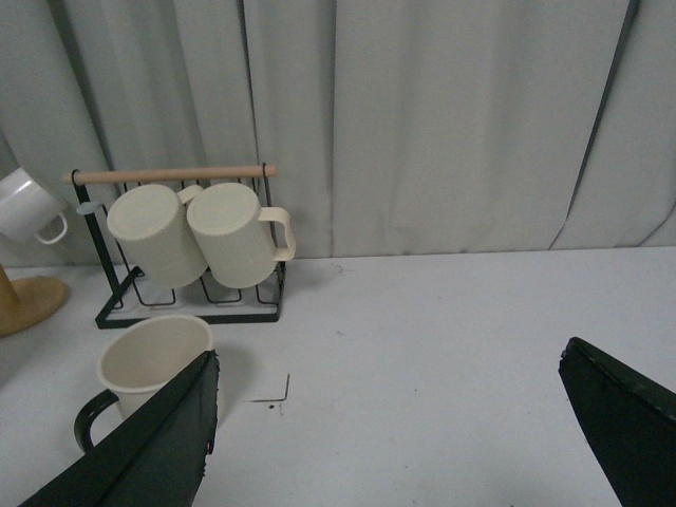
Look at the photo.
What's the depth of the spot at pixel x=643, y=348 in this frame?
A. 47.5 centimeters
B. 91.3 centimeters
A

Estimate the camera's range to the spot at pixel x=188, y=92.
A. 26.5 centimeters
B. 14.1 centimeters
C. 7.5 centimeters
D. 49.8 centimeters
D

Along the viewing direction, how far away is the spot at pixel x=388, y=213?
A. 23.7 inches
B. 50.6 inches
A

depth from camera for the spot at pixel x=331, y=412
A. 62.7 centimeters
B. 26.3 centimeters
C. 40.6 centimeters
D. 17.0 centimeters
C

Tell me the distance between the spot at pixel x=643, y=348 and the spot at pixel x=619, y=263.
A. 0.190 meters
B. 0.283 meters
A

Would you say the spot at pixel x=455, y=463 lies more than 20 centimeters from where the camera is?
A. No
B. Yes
B

